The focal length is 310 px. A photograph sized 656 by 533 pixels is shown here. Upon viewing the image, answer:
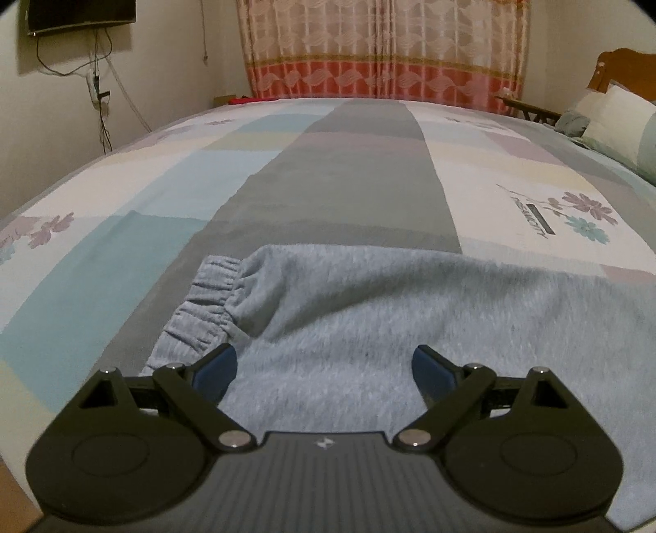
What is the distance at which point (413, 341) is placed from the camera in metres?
0.157

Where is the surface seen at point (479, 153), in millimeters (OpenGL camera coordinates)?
(280, 225, -474)

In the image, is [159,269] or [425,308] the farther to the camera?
[159,269]

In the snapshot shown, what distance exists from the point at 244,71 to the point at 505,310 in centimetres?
270.9

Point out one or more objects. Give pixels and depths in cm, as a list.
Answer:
- bed (123,197): 37.1 cm

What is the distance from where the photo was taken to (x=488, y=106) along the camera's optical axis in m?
1.903

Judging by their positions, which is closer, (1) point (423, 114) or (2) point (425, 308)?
(2) point (425, 308)

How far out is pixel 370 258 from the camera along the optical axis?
7.08 inches

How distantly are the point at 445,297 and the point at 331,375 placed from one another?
85 mm

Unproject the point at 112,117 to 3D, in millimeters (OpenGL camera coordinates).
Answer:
(-1115, 837, -1153)

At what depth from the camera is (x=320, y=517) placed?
39 millimetres

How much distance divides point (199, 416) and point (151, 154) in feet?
2.233

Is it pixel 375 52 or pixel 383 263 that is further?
pixel 375 52

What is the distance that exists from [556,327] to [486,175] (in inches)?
11.87

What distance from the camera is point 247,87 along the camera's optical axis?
2177 mm

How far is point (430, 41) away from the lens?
1.694 metres

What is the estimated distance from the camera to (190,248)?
25.1cm

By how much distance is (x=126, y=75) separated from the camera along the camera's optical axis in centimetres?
114.6
